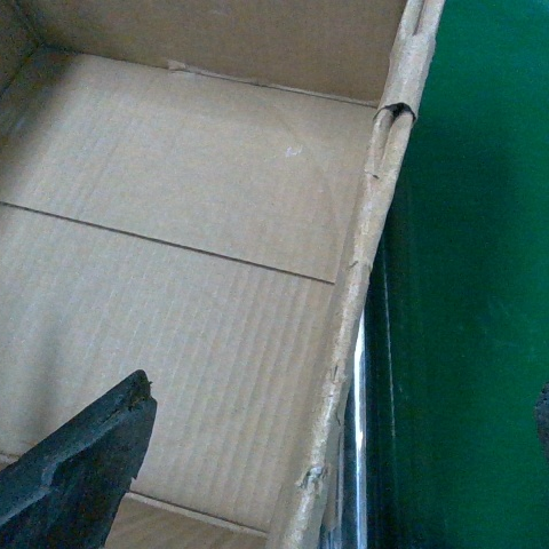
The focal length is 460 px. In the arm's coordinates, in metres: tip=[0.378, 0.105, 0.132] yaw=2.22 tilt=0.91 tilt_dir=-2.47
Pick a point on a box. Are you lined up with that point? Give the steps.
Box: pixel (162, 176)
Spot straight below the gripper: (342, 388)
Error right in the picture ≈ -0.117 m
Error up in the picture ≈ 0.174 m
Picture right, in the arm's axes = (cos(yaw), sin(yaw)) = (cos(2.22), sin(2.22)) = (-0.605, 0.797)
Picture up, in the arm's axes = (-sin(yaw), cos(yaw)) = (-0.797, -0.605)
Move = error right * picture right + error up * picture up = -0.117 * (-0.605, 0.797) + 0.174 * (-0.797, -0.605) = (-0.068, -0.199) m
New position = tip + move = (0.378, 0.105) + (-0.068, -0.199) = (0.310, -0.094) m
Length of the move = sqrt((-0.068)^2 + (-0.199)^2) = 0.210 m
Lined up (within 0.02 m)? 0.210 >= 0.02, so no
